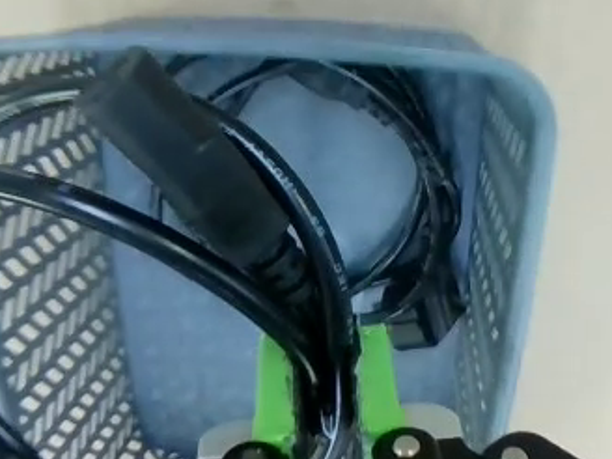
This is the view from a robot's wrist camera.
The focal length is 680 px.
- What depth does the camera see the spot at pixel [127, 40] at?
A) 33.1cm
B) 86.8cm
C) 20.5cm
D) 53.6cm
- C
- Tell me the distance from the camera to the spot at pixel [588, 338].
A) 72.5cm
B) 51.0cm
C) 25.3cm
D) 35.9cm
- D
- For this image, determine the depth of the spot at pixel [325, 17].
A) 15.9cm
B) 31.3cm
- B
